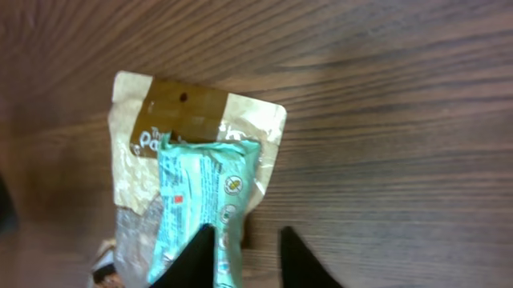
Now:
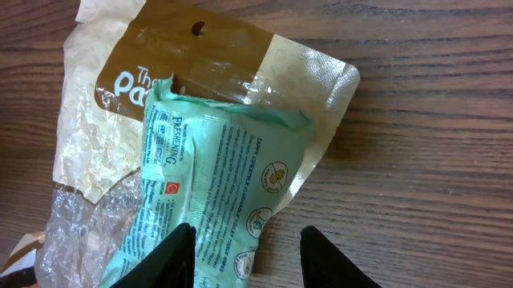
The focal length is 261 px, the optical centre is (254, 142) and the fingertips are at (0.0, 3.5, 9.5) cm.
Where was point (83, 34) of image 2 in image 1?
[118, 111]
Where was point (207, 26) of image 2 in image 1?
[188, 94]
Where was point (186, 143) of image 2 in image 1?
[182, 172]
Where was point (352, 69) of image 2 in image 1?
[280, 107]
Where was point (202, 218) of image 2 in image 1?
[201, 215]
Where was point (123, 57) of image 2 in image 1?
[142, 123]
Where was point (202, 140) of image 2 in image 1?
[190, 169]
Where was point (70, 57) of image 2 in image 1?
[113, 127]
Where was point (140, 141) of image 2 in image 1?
[158, 173]
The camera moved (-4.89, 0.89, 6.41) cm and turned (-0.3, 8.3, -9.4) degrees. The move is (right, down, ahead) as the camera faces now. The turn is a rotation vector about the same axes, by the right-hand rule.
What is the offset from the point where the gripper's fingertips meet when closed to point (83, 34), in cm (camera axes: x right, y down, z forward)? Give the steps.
In image 1: (118, 111)
Lens distortion: small
With the camera's turn undone = (118, 111) rotated by (0.3, -8.3, 9.4) degrees = (74, 80)
Parallax in y = 80 - 34 = 46 px
Pixels from centre = 80 - 142 = -62 px
Depth = (focal length · move down - pixels from centre · move ahead) / parallax = (261 · 0.89 - (-62) · 6.41) / 46 = (232.29 - (-397.42)) / 46 = 629.71 / 46 = 13.7 cm
Right of the camera ≈ -9.1 cm
Down from the camera ≈ -5.8 cm
From the fingertips = (right, down, depth) - fingertips = (-9.1, -5.8, 13.7) - (0.0, 3.5, 9.5) = (-9.1, -9.3, 4.2) cm
Is that point where the fingertips would close? no
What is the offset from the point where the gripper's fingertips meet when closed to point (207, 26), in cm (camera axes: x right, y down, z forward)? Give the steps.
In image 1: (188, 94)
Lens distortion: small
With the camera's turn undone = (188, 94) rotated by (0.3, -8.3, 9.4) degrees = (156, 76)
Parallax in x = 156 - 207 = -51 px
Pixels from centre = 156 - 254 = -98 px
Depth = (focal length · move right - pixels from centre · move ahead) / parallax = (261 · (-4.89) - (-98) · 6.41) / (-51) = (-1276.29 - (-628.18)) / (-51) = -648.11 / (-51) = 12.7 cm
Right of the camera = (x - centre x) · depth / focal length = (207 - 254) · 12.7 / 261 = -2.3 cm
Down from the camera = (y - centre y) · depth / focal length = (26 - 142) · 12.7 / 261 = -5.6 cm
From the fingertips = (right, down, depth) - fingertips = (-2.3, -5.6, 12.7) - (0.0, 3.5, 9.5) = (-2.3, -9.1, 3.2) cm
Is that point where the fingertips would close? no
